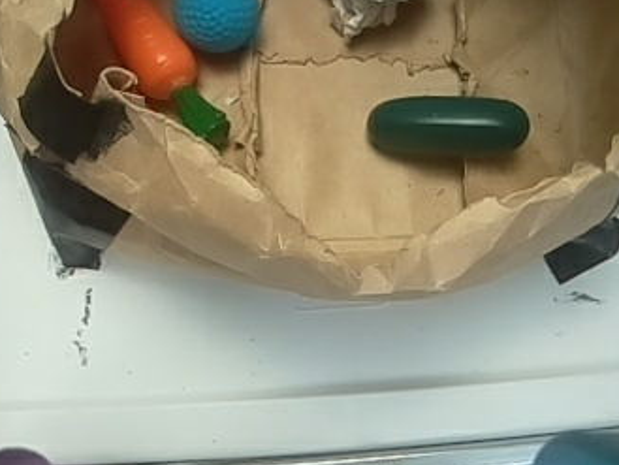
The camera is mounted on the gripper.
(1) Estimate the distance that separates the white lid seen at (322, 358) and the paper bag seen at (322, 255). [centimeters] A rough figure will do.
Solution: 13 centimeters
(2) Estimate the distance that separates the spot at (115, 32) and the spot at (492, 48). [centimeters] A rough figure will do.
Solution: 18 centimeters
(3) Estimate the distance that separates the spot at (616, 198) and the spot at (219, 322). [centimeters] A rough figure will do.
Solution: 18 centimeters
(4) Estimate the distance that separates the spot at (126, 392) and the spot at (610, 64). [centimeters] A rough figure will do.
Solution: 26 centimeters
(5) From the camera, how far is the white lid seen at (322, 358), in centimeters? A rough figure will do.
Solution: 29 centimeters
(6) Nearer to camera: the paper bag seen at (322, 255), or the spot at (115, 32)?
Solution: The paper bag seen at (322, 255)
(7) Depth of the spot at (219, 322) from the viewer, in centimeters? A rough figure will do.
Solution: 29 centimeters
